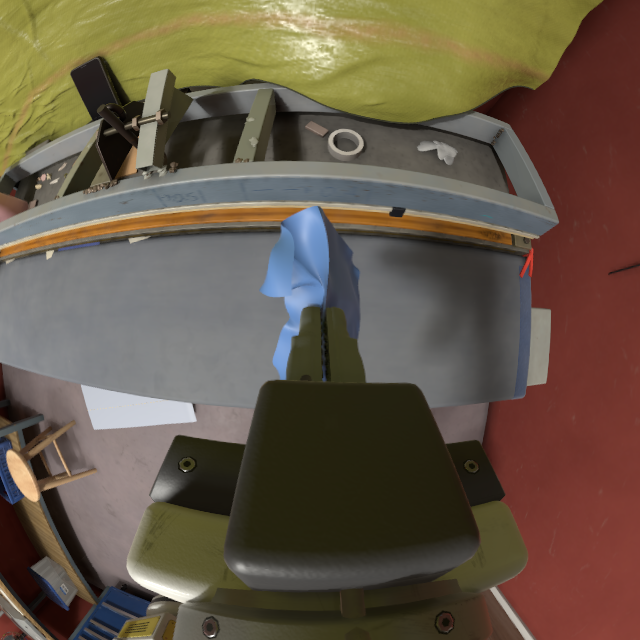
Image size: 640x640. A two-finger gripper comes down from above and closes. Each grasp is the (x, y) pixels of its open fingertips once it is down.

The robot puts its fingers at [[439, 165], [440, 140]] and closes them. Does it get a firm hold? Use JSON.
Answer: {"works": true}

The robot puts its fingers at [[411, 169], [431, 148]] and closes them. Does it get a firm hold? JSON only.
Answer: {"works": false, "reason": "finger_hits_object"}

